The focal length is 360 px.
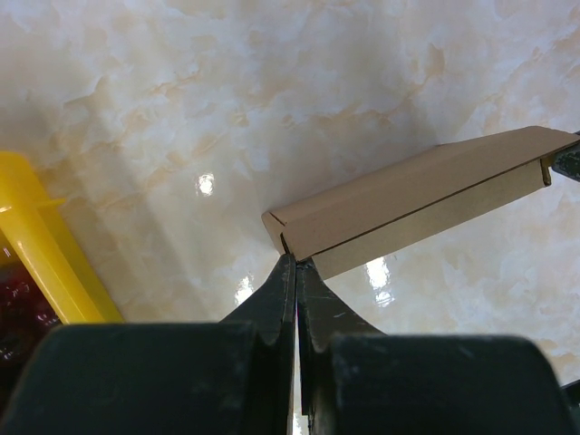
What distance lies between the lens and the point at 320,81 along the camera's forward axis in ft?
0.731

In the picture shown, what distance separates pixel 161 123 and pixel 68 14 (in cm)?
7.4

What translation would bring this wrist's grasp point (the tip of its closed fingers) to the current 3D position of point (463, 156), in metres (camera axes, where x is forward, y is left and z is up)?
(0.008, -0.074, 0.047)

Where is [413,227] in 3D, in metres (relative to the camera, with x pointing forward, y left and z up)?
(0.155, -0.052, -0.004)

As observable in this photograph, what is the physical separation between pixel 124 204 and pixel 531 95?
286mm

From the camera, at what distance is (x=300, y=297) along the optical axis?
9.7 centimetres

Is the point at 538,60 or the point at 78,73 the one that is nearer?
the point at 78,73

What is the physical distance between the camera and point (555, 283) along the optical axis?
27.7cm

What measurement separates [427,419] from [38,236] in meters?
0.175

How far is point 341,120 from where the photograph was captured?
0.750ft

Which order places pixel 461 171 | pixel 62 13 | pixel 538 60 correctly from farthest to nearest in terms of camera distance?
1. pixel 538 60
2. pixel 62 13
3. pixel 461 171

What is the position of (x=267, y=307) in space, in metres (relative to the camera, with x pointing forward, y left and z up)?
(0.089, 0.007, -0.022)

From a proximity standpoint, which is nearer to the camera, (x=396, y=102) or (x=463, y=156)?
(x=463, y=156)

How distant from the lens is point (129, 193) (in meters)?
0.212

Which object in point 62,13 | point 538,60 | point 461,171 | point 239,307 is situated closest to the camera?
point 239,307

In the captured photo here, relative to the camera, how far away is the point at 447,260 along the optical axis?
0.257 meters

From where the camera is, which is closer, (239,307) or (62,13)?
(239,307)

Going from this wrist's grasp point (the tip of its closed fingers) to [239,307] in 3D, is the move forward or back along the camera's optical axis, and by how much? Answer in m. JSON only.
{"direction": "back", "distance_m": 0.059}

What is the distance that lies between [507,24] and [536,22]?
0.077ft

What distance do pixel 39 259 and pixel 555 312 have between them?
35.0 cm

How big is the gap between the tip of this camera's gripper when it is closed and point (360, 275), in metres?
0.109

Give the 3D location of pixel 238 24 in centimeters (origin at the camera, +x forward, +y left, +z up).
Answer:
(21.0, 3.3, 11.5)

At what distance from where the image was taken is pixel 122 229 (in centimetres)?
21.4

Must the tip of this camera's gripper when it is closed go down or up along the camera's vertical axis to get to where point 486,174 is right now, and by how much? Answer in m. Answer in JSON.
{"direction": "up", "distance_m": 0.037}

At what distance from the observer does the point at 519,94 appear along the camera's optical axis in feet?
0.817

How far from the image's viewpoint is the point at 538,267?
0.272m

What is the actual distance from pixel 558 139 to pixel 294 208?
128 millimetres
